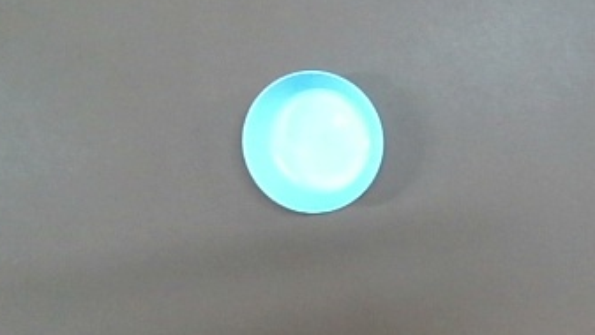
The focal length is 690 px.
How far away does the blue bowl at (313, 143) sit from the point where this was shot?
Roughly 60.0 centimetres.

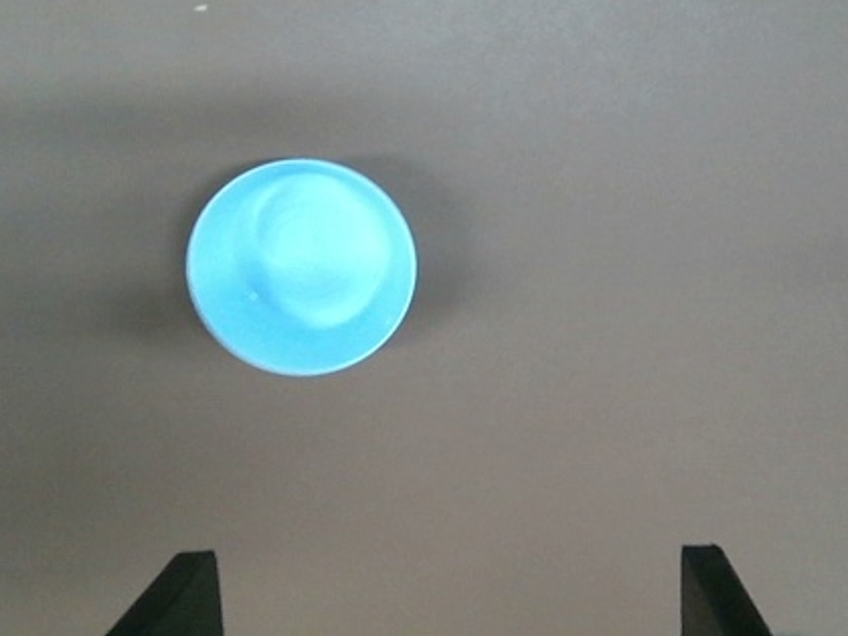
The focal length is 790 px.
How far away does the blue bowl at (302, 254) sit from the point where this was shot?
Roughly 44.5 centimetres.

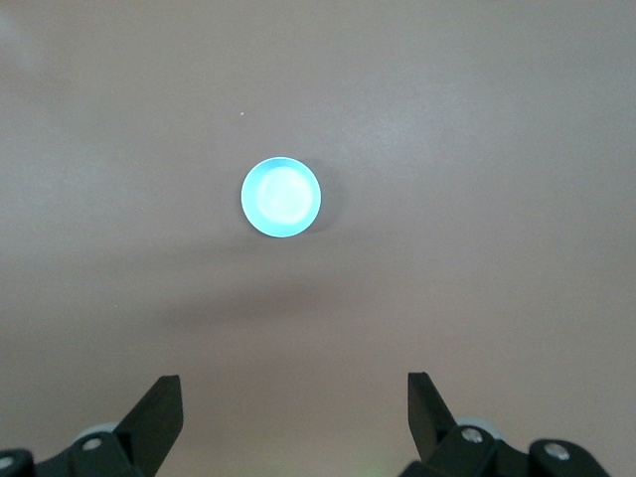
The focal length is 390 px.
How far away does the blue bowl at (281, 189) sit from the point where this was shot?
Roughly 59.6 centimetres.

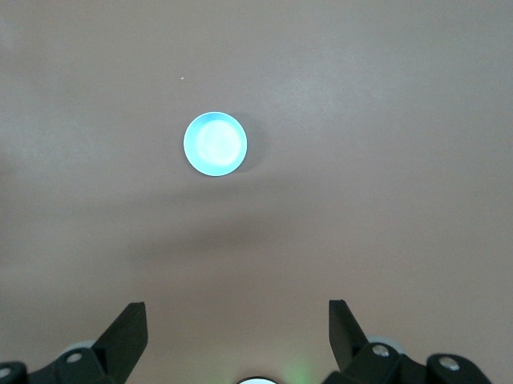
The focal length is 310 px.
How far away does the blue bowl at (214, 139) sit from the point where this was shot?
Roughly 60.3 centimetres.

